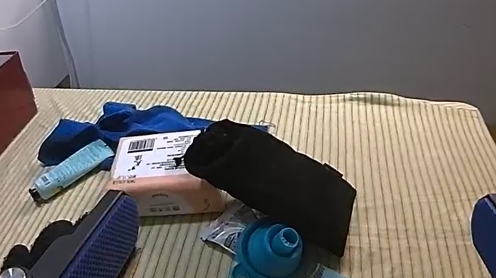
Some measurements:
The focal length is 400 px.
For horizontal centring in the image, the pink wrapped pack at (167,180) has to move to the right.
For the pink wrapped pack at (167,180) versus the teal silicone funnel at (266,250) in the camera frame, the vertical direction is up.
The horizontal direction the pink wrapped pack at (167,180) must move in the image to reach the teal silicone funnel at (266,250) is right.
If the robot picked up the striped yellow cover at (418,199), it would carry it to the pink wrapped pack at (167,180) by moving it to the left in the frame.
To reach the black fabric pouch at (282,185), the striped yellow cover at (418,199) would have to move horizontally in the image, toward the left.
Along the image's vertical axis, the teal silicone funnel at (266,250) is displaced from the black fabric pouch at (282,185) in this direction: down.
